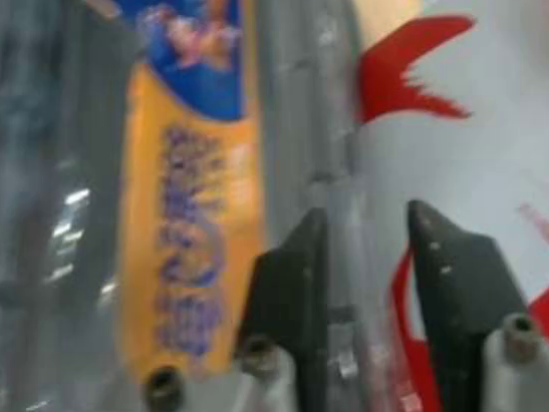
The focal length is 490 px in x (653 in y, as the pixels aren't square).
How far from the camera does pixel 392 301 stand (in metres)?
0.235

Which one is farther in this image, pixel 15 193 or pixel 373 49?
pixel 373 49

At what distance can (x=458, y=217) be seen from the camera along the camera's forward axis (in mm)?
225

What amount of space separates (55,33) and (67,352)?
7.3 centimetres

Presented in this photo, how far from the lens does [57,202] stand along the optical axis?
0.142 meters

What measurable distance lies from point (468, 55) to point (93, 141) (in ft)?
0.682

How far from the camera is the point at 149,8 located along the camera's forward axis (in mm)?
167

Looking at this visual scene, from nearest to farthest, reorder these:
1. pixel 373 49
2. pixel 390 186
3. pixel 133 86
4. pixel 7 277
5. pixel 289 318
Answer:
pixel 289 318
pixel 7 277
pixel 133 86
pixel 390 186
pixel 373 49

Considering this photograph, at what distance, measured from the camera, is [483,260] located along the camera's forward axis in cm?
10.4

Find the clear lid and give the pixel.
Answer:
(147,168)

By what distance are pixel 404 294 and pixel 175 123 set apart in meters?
0.131

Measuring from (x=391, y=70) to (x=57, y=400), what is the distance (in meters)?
0.263

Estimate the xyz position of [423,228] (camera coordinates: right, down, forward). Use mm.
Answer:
(37, 4, 118)

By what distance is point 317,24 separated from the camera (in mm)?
333

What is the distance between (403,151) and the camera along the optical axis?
276 millimetres

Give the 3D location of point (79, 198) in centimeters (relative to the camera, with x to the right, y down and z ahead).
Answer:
(-5.6, -0.1, 14.8)

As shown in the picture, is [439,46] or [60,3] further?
[439,46]

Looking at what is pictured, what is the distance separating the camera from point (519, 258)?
0.194 m
